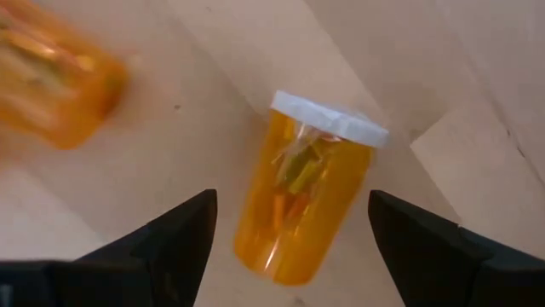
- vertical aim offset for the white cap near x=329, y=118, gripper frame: up 0.035 metres
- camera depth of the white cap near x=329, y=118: 0.089 metres
